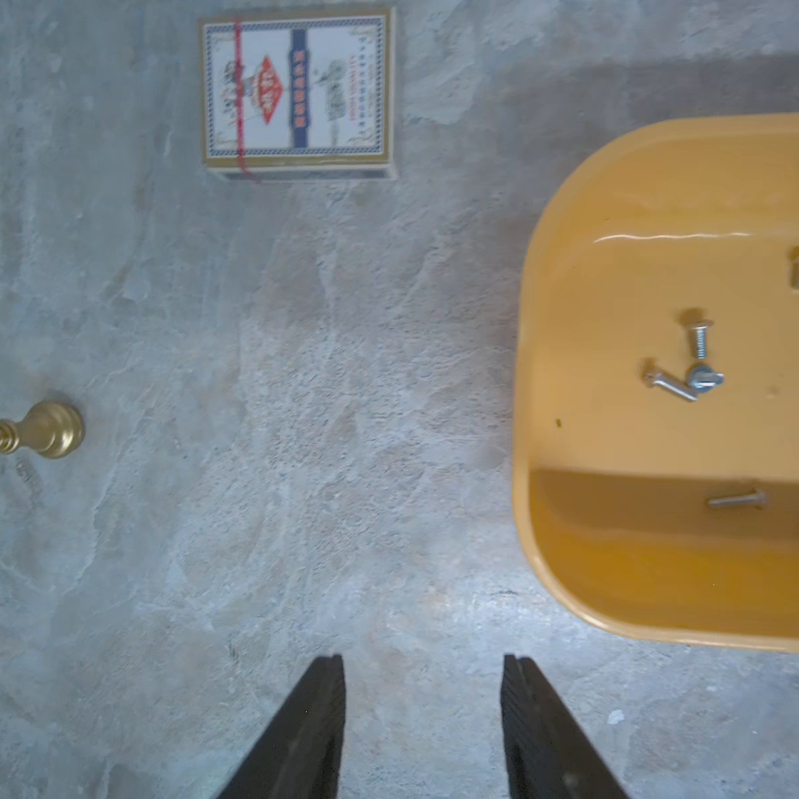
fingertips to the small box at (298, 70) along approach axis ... 17 cm
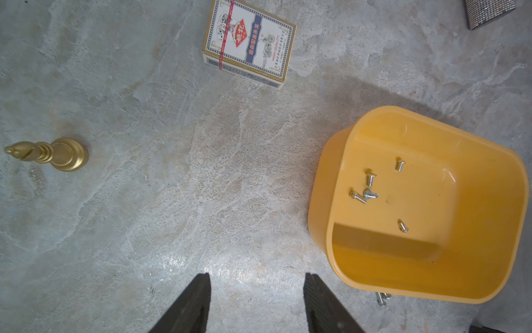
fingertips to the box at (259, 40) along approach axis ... 16 cm
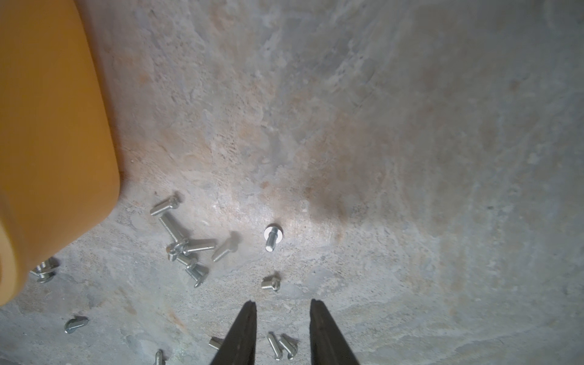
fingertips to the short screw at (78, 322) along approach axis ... 6 cm
